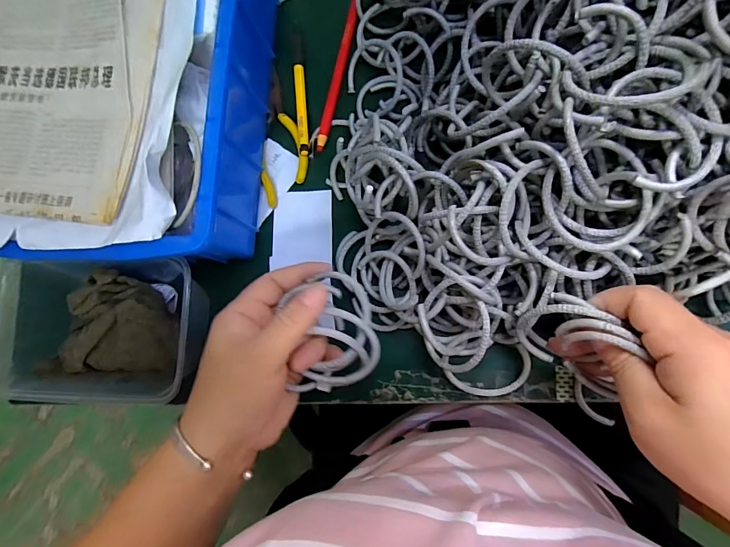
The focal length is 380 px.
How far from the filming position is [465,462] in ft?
0.84

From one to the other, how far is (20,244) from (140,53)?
15.7 centimetres

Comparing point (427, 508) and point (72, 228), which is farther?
point (72, 228)

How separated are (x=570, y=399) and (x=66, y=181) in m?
0.39

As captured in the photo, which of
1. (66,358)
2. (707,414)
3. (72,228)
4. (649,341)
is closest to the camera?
(707,414)

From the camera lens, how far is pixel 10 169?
27.6 cm

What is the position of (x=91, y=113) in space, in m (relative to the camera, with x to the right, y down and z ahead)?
(-0.191, -0.112, 0.273)

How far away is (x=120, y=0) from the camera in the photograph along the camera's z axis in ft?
0.90

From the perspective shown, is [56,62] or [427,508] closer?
[427,508]

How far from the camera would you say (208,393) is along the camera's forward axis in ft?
0.72

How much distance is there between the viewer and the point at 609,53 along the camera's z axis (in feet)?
0.69

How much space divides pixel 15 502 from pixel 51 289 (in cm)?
144.5

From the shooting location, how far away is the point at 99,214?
25.6 centimetres

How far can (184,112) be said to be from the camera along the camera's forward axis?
0.28 meters

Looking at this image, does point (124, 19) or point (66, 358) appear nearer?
point (124, 19)

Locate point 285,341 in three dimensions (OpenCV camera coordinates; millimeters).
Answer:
(-45, 39, 215)

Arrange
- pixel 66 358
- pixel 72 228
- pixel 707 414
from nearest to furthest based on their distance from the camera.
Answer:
pixel 707 414, pixel 72 228, pixel 66 358

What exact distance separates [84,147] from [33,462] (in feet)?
4.87

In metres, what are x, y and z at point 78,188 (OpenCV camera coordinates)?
(-0.194, -0.057, 0.263)

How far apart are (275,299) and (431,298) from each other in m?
0.11

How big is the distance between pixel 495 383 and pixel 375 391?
0.316ft

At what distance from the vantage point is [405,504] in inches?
7.34

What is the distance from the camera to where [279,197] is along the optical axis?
344 mm
